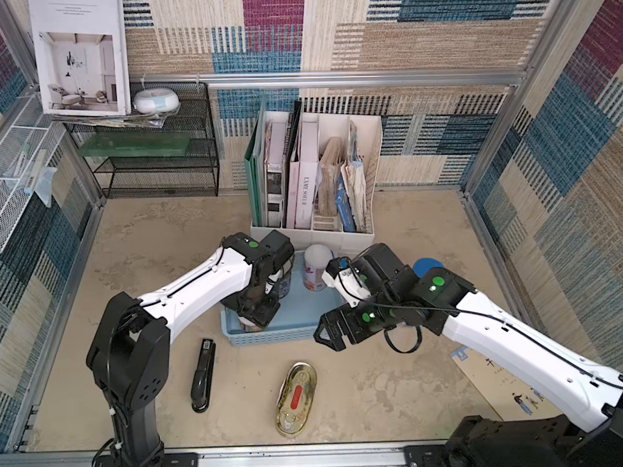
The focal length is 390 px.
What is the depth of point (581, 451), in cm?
43.0
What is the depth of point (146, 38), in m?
0.886
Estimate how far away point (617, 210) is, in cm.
74.0
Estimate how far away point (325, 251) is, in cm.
94.6
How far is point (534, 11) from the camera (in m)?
0.860
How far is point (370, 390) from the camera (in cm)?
85.4
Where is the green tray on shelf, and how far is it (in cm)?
(150, 144), 104.1 cm
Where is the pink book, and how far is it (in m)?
(303, 186), 0.977 m
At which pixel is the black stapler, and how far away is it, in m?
(201, 386), 0.816 m
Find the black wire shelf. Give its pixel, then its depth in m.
(165, 144), 1.048 m
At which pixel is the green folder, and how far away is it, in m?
(254, 158), 0.867 m
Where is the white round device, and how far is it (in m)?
(152, 101), 0.869 m
